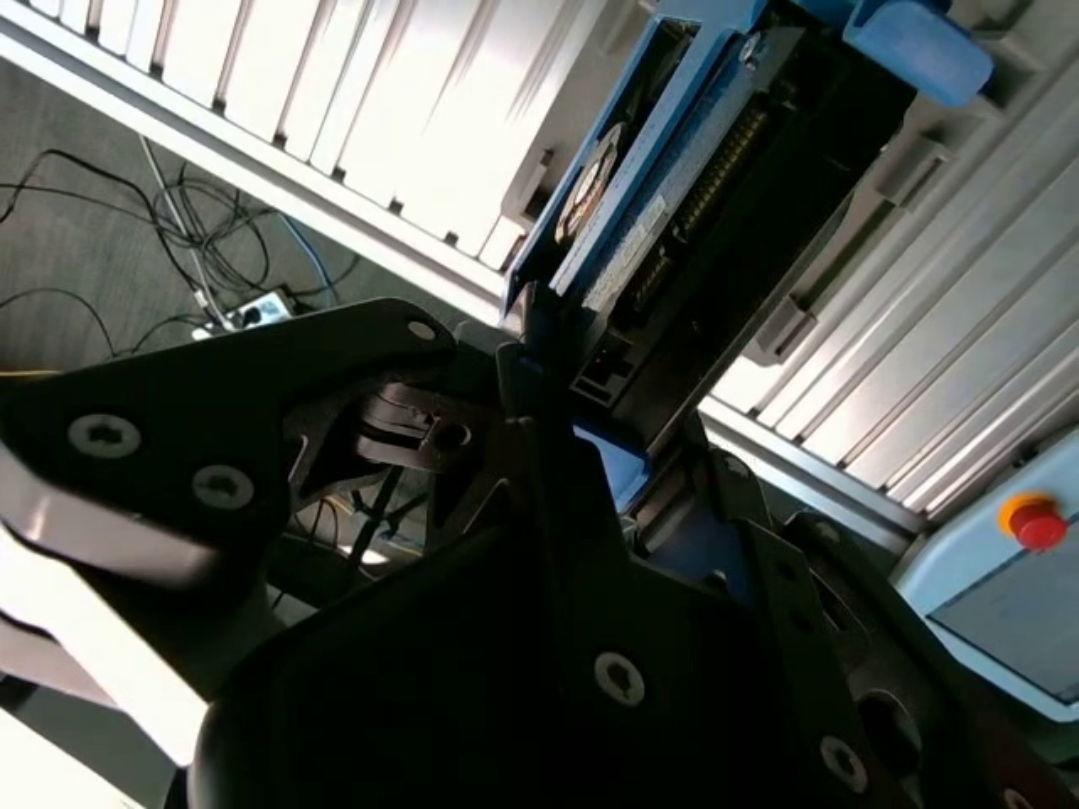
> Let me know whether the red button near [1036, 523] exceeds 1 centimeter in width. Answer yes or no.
yes
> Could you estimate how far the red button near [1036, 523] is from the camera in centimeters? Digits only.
42.6
